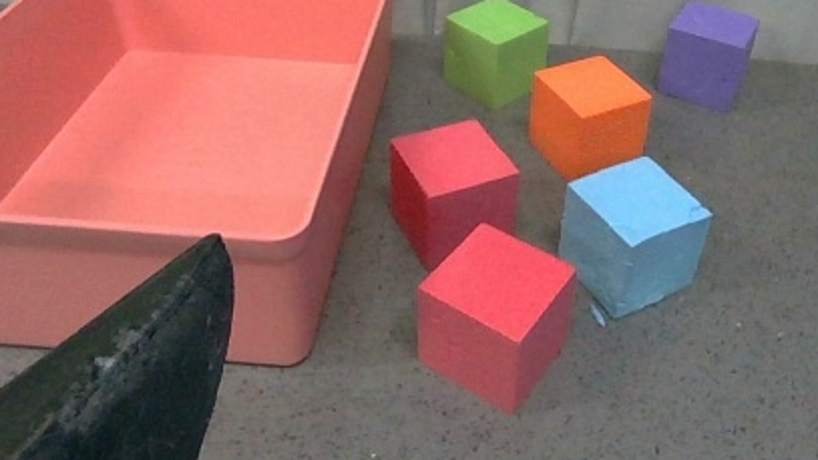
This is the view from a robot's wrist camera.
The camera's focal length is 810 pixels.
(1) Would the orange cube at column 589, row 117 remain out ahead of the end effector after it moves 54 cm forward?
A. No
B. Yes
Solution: A
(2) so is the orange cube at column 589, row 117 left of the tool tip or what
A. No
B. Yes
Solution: A
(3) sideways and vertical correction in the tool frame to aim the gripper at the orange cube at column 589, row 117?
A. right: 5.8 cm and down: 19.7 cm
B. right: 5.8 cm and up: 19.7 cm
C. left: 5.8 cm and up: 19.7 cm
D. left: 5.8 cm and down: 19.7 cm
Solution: A
